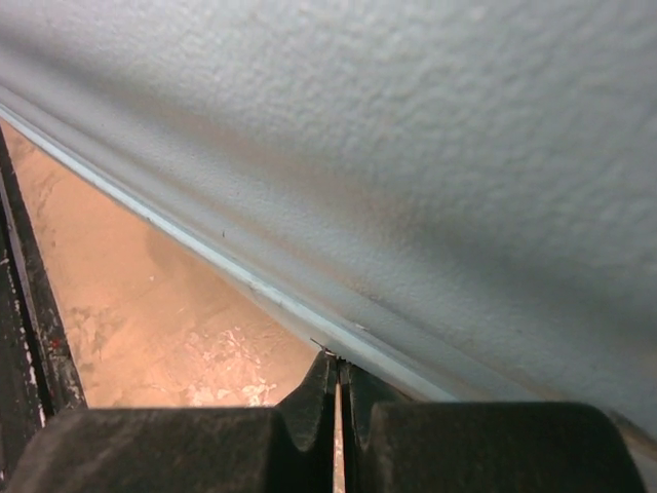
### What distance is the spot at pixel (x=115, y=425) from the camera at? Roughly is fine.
3 cm

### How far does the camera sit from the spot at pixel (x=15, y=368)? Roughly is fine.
40 cm

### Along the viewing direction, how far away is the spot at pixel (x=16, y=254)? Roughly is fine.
47 cm

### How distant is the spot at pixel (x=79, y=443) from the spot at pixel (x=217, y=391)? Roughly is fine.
29 cm

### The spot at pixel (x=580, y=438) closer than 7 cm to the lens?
Yes

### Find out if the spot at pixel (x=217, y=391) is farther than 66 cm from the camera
No

